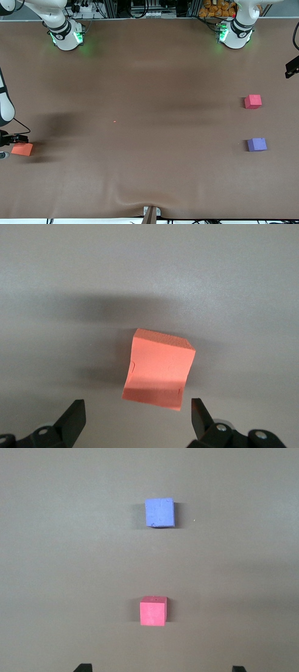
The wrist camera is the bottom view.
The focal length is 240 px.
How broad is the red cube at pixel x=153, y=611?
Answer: Around 6.7 cm, I'd say.
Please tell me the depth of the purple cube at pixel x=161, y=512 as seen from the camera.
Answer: That's 52.1 cm.
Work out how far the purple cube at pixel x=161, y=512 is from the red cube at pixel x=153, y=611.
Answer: 22.9 cm
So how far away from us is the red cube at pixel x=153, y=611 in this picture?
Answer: That's 57.1 cm.
